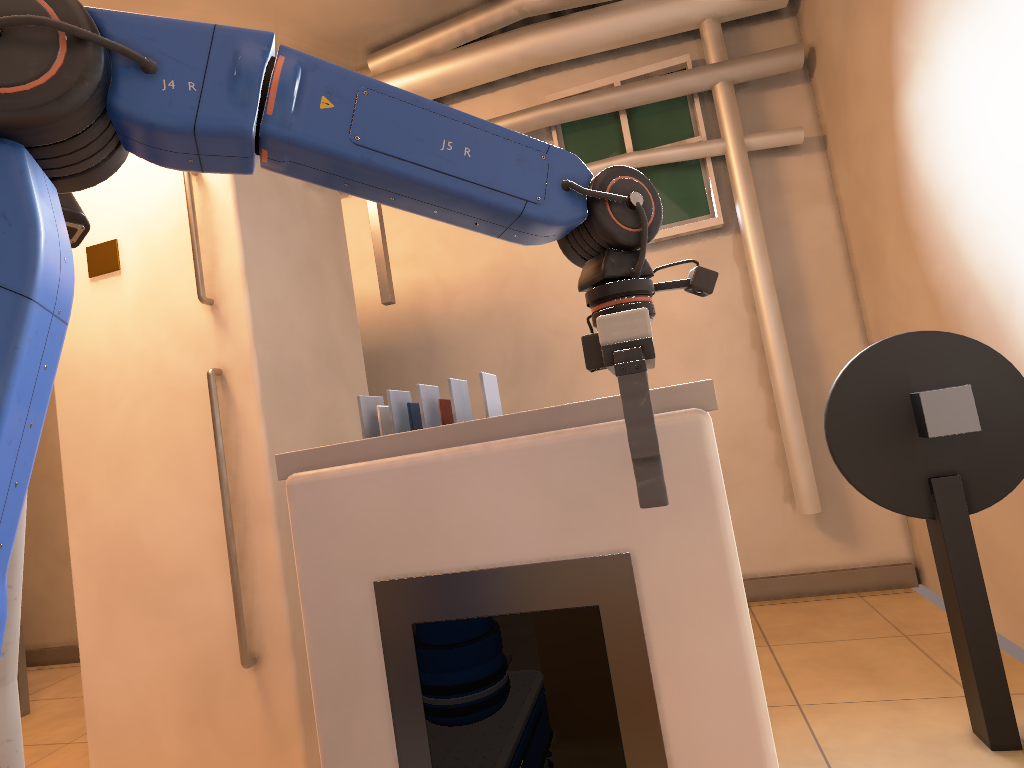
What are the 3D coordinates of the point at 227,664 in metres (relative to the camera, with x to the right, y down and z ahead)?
(-0.805, 0.794, 1.657)

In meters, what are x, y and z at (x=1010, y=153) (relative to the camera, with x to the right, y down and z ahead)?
(1.167, -0.540, 1.371)

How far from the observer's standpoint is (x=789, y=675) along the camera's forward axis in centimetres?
177.5

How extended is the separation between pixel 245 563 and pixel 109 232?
43.91 inches

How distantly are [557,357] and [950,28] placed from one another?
172.4 cm

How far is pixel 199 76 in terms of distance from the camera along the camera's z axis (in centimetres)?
43.5

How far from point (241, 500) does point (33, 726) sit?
5.717 feet

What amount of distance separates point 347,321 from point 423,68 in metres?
1.357

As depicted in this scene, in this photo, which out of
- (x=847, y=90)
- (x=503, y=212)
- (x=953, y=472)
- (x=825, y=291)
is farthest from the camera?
(x=825, y=291)

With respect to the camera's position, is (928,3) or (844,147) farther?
(844,147)

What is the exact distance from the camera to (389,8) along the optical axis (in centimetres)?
266.1

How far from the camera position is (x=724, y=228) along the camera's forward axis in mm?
2587

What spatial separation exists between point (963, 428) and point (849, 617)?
47.22 inches

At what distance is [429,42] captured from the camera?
2800 millimetres

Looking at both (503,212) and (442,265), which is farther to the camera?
(442,265)

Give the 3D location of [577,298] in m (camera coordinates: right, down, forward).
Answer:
(0.305, -0.398, 2.726)

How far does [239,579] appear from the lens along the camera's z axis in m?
1.621

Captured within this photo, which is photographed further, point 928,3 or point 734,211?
point 734,211

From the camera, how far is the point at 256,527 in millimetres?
1656

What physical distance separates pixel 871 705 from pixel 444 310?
86.94 inches

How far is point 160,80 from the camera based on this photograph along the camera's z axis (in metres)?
0.424

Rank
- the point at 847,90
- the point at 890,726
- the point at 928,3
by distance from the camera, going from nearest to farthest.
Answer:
the point at 890,726
the point at 928,3
the point at 847,90

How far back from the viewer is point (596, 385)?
8.811 feet
